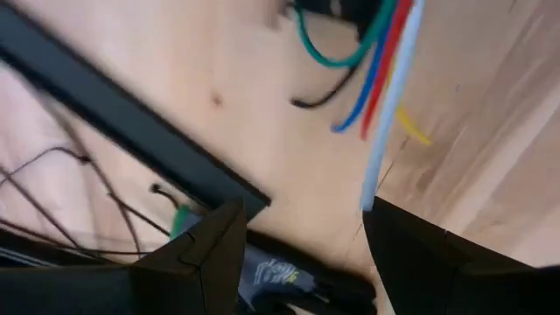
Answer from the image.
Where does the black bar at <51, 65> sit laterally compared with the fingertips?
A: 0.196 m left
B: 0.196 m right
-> A
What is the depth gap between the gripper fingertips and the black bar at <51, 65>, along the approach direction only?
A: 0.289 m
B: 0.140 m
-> B
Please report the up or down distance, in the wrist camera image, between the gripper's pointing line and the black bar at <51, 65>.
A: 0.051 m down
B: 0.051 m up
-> B
